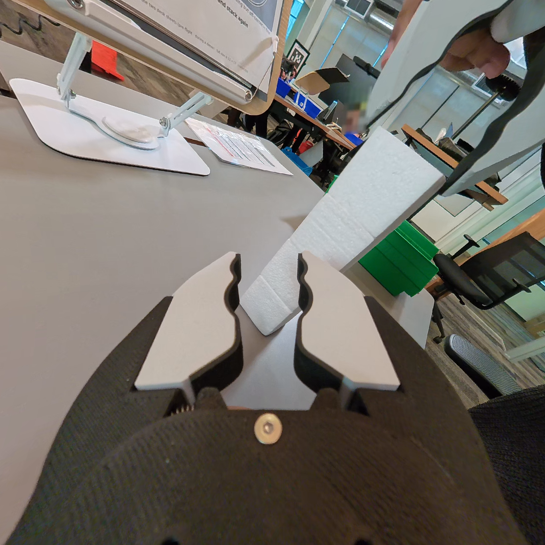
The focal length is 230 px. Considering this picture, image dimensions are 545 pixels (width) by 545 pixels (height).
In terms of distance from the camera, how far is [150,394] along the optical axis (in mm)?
61

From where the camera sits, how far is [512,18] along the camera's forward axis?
131mm

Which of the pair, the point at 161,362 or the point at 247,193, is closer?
the point at 161,362

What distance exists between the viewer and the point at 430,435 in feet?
0.17

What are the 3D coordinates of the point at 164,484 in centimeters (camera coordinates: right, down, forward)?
(-2.0, 3.9, 4.2)

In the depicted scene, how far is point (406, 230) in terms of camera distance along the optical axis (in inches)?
24.36

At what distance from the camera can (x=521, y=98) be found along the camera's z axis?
0.411 ft

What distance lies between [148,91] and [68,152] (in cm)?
306.3

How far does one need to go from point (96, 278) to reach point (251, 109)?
0.33 m

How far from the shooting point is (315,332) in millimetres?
77

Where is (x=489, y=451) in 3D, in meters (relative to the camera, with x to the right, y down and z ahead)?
(0.233, 0.191, 0.246)

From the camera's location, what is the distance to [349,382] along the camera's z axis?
0.06 metres

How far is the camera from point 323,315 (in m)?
0.08

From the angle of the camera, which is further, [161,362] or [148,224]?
[148,224]

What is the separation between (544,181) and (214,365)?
1.288 ft

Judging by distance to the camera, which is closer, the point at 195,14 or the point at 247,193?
the point at 195,14

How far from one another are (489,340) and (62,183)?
438.4cm
